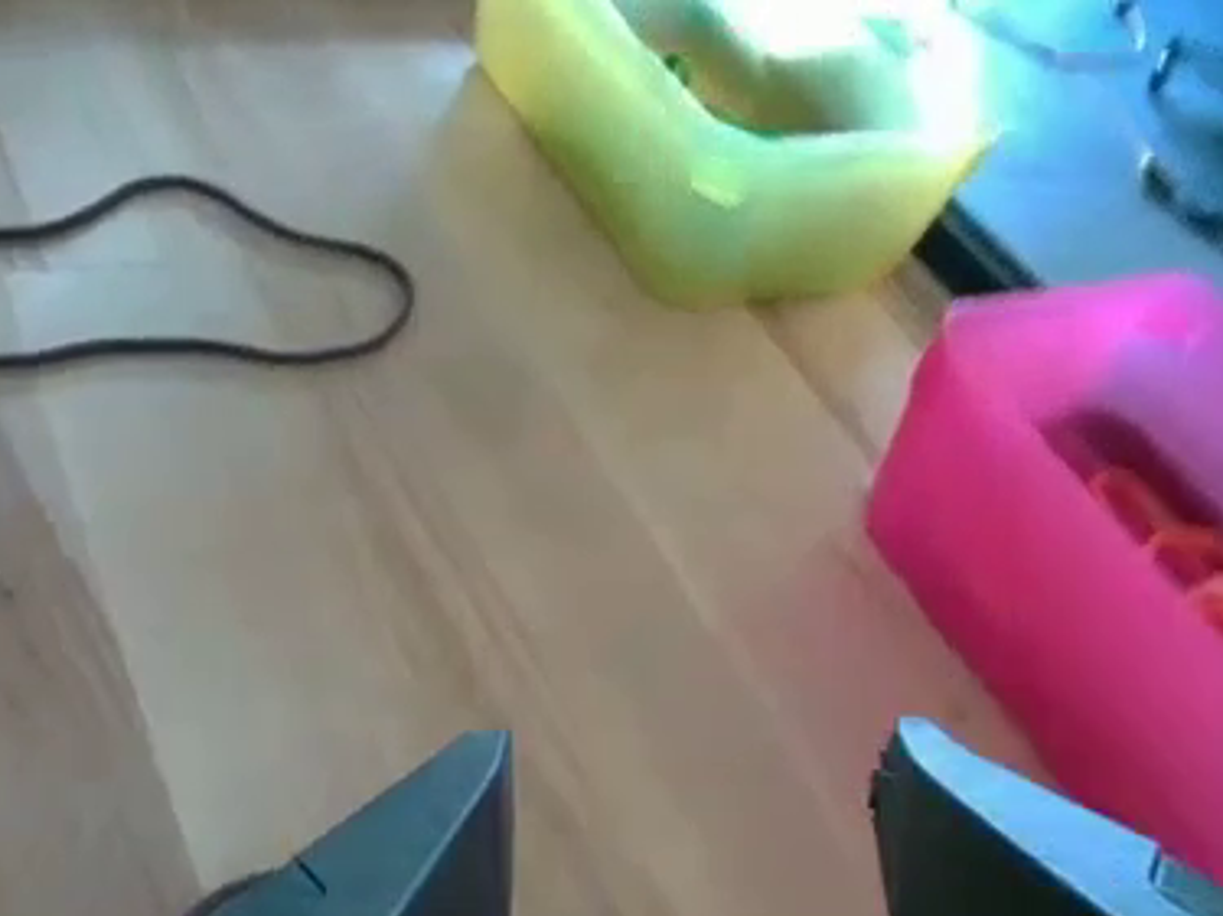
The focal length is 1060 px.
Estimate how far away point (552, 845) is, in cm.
22.5
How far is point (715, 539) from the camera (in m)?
0.29
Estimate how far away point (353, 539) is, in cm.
26.1
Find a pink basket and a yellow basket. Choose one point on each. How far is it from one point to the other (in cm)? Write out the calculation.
Pink basket: at (1120, 363), depth ≈ 33.7 cm
Yellow basket: at (777, 148), depth ≈ 30.9 cm
Gap in the image plane ≈ 12.8 cm
Depth gap = 33.7 - 30.9 = 2.8 cm
Total distance = √(gap in the image plane² + depth gap²) = √(12.8² + 2.8²) = 13.1 cm
